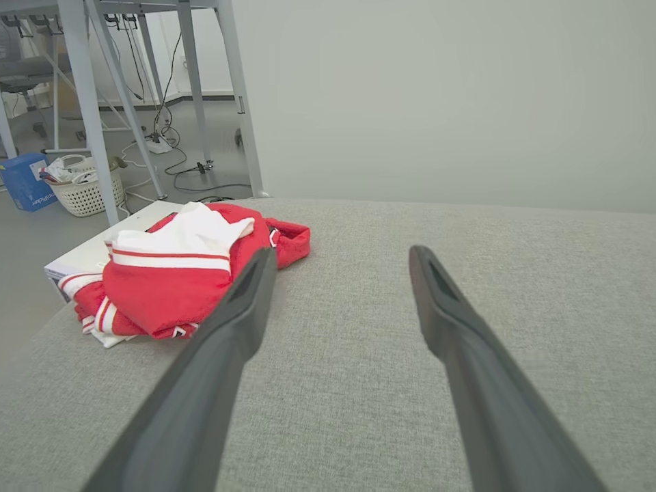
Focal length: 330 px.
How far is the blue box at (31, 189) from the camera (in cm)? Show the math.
Actual span ≈ 20.8 cm
Opposite edges: (18, 156), (39, 208)
Span in the image = √((39 − 18)² + (208 − 156)²) = 56 px
Depth = focal length × actual span / span in the image = 330 × 20.8 / 56 = 122.6 cm
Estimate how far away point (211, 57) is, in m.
2.57
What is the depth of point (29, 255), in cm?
103.6
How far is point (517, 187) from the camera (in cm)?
62.6
